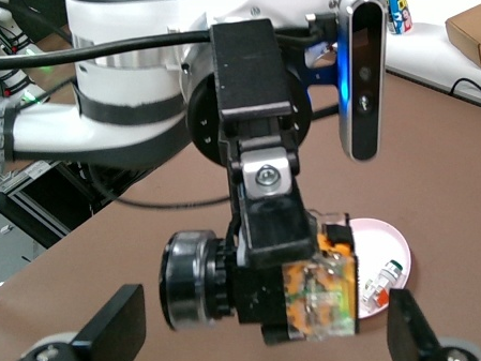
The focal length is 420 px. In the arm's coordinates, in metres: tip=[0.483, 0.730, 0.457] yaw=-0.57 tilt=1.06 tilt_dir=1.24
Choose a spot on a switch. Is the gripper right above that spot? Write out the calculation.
Switch: pixel (321, 300)
Spot straight below the gripper: (312, 345)
Error right in the picture ≈ 0.011 m
Error up in the picture ≈ 0.013 m
Picture right, in the arm's axes = (cos(yaw), sin(yaw)) = (cos(-0.57), sin(-0.57)) = (0.842, -0.540)
Picture up, in the arm's axes = (-sin(yaw), cos(yaw)) = (0.540, 0.842)
Move = error right × picture right + error up × picture up = 0.011 × (0.842, -0.540) + 0.013 × (0.540, 0.842) = (0.016, 0.005) m
Target = tip + move = (0.483, 0.730) + (0.016, 0.005) = (0.499, 0.735) m
Length of the move = √(0.016² + 0.005²) = 0.017 m
Lined up (within 0.02 m)? 0.017 < 0.02, so yes
